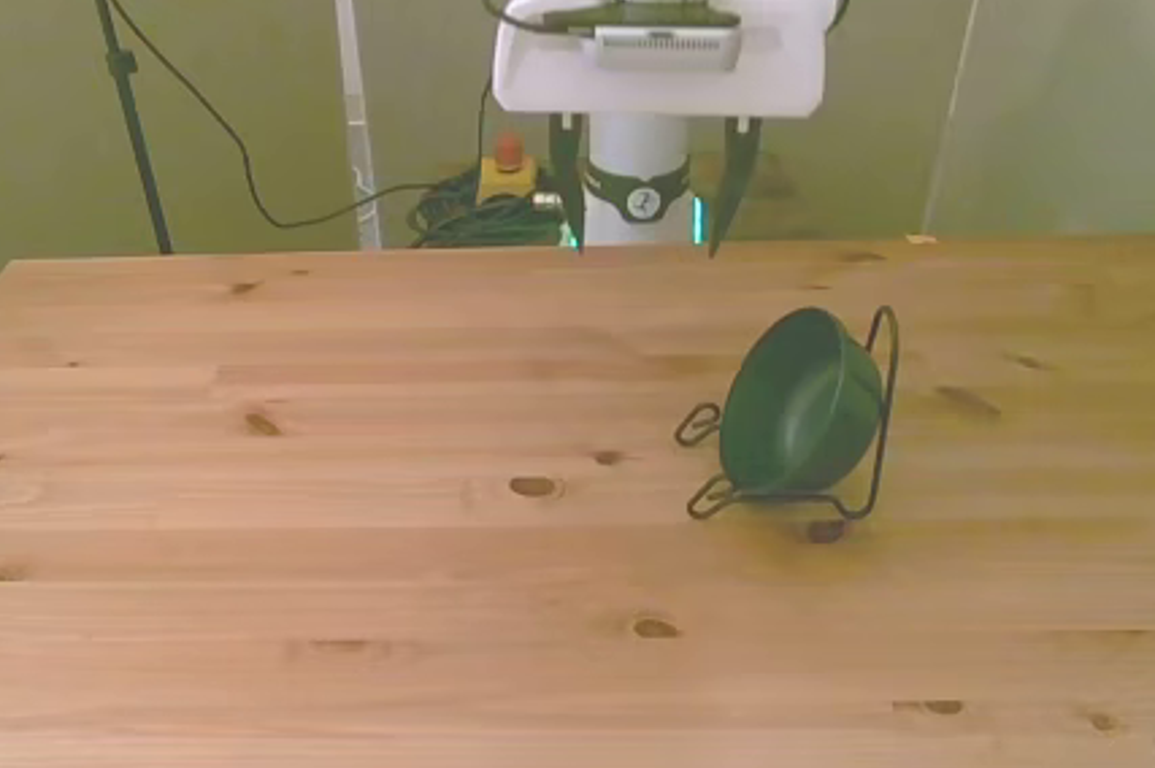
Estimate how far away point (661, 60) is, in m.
0.636
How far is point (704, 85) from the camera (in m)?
0.639
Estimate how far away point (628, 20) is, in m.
0.619
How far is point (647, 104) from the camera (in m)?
0.649
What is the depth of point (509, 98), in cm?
65.8
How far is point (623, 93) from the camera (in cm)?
64.8
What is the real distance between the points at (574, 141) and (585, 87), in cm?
3.8
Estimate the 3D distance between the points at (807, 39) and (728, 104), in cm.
5.7
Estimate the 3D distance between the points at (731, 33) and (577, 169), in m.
0.125
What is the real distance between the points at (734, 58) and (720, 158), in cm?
6.5
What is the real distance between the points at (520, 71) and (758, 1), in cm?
14.4
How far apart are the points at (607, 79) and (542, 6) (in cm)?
6.0
